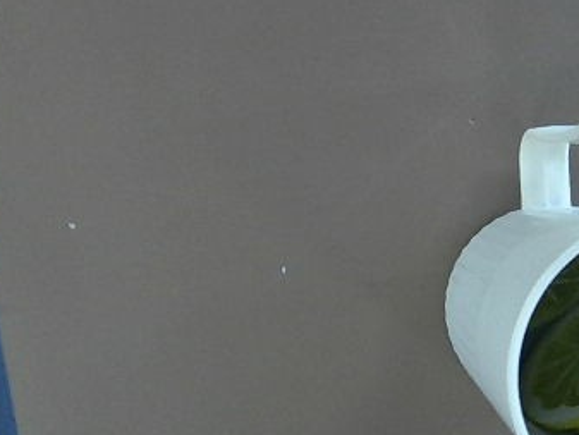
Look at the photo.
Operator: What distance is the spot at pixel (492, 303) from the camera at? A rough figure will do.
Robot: Approximately 0.24m.
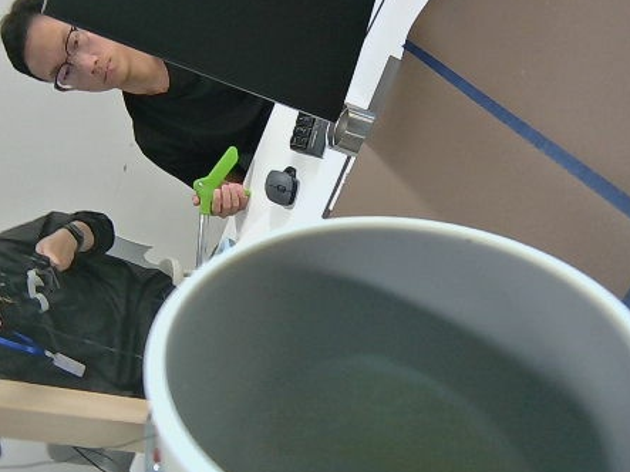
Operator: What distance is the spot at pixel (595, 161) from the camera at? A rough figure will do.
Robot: Approximately 0.42m.
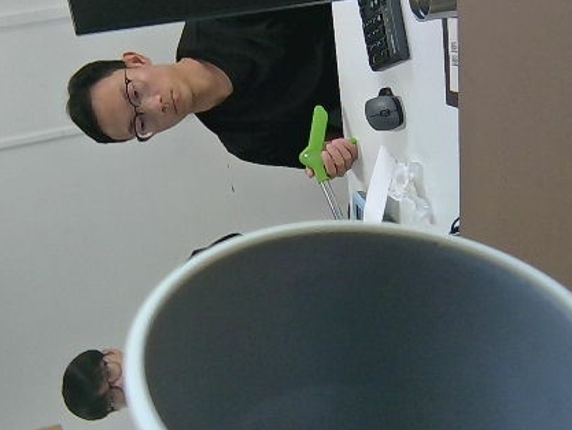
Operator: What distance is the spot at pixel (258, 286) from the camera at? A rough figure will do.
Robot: Approximately 0.14m.
